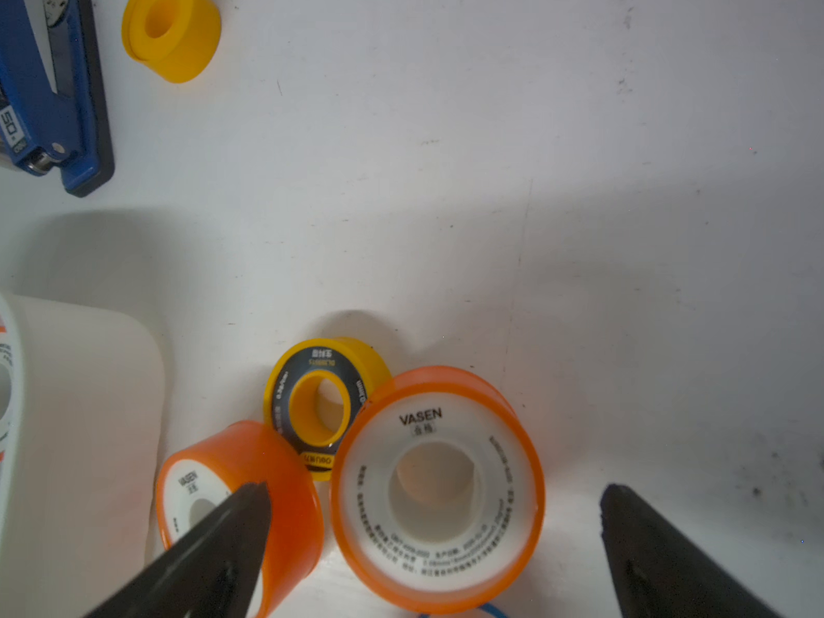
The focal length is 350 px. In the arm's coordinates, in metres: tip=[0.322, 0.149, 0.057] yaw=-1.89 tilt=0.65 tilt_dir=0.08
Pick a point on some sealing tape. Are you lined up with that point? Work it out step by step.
Sealing tape: at (245, 455)
Going straight down, the gripper lands at: (463, 452)
Offset right in the image: about -0.079 m
Offset up in the image: about 0.001 m
Image right, in the arm's axes = (cos(yaw), sin(yaw)) = (cos(-1.89), sin(-1.89)) = (-0.314, -0.949)
Image up, in the arm's axes = (-sin(yaw), cos(yaw)) = (0.949, -0.314)
Move = offset right * image right + offset up * image up = -0.079 * (-0.314, -0.949) + 0.001 * (0.949, -0.314) = (0.026, 0.075) m
New position = tip + move = (0.322, 0.149) + (0.026, 0.075) = (0.348, 0.224) m
Distance to move = sqrt(0.026^2 + 0.075^2) = 0.079 m
Lined up (within 0.02 m)? 0.079 >= 0.02, so no
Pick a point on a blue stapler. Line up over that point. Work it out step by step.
Blue stapler: at (55, 127)
Going straight down, the gripper lands at: (463, 452)
Offset right in the image: about -0.239 m
Offset up in the image: about 0.161 m
Image right, in the arm's axes = (cos(yaw), sin(yaw)) = (cos(-1.89), sin(-1.89)) = (-0.314, -0.949)
Image up, in the arm's axes = (-sin(yaw), cos(yaw)) = (0.949, -0.314)
Move = offset right * image right + offset up * image up = -0.239 * (-0.314, -0.949) + 0.161 * (0.949, -0.314) = (0.228, 0.176) m
New position = tip + move = (0.322, 0.149) + (0.228, 0.176) = (0.550, 0.325) m
Distance to move = sqrt(0.228^2 + 0.176^2) = 0.288 m
Lined up before the move (within 0.02 m)? 0.288 >= 0.02, so no
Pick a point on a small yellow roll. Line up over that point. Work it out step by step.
Small yellow roll: at (169, 25)
Going straight down, the gripper lands at: (463, 452)
Offset right in the image: about -0.172 m
Offset up in the image: about 0.218 m
Image right, in the arm's axes = (cos(yaw), sin(yaw)) = (cos(-1.89), sin(-1.89)) = (-0.314, -0.949)
Image up, in the arm's axes = (-sin(yaw), cos(yaw)) = (0.949, -0.314)
Move = offset right * image right + offset up * image up = -0.172 * (-0.314, -0.949) + 0.218 * (0.949, -0.314) = (0.261, 0.095) m
New position = tip + move = (0.322, 0.149) + (0.261, 0.095) = (0.583, 0.244) m
Distance to move = sqrt(0.261^2 + 0.095^2) = 0.278 m
Lined up before the move (within 0.02 m)? 0.278 >= 0.02, so no
